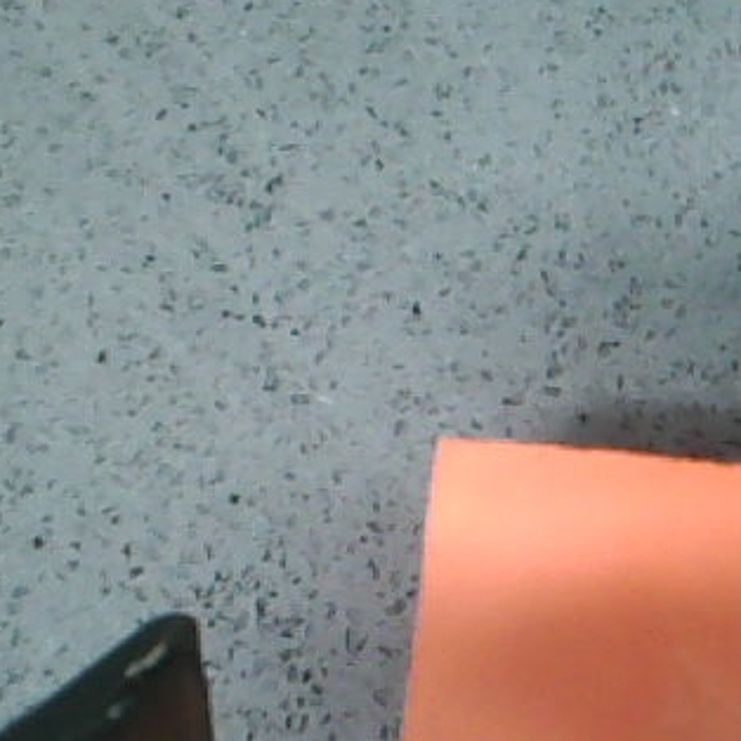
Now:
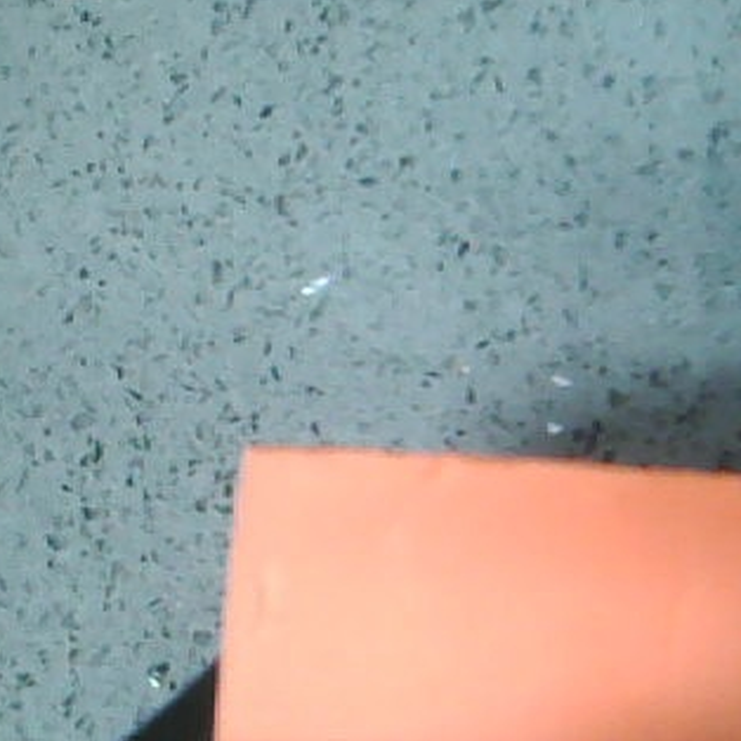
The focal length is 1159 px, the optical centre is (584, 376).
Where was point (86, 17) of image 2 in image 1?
out of view
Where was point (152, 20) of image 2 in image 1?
out of view
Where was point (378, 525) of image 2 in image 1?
moved
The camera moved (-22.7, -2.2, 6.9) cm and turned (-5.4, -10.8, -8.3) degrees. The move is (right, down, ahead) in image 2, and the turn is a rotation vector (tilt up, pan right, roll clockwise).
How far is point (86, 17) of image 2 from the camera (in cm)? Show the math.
Same point in image 1: out of view, so can't triangulate
Depth ≈ 20.6 cm
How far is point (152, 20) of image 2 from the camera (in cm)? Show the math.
Same point in image 1: out of view, so can't triangulate
Depth ≈ 20.5 cm
